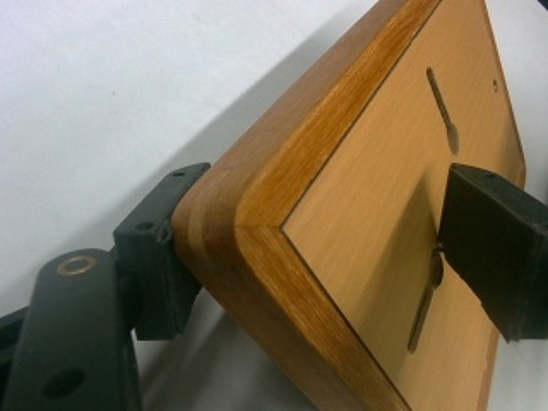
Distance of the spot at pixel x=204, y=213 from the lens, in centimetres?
6.9 cm
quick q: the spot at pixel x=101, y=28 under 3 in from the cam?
no
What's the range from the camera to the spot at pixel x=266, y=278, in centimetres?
6.2 cm
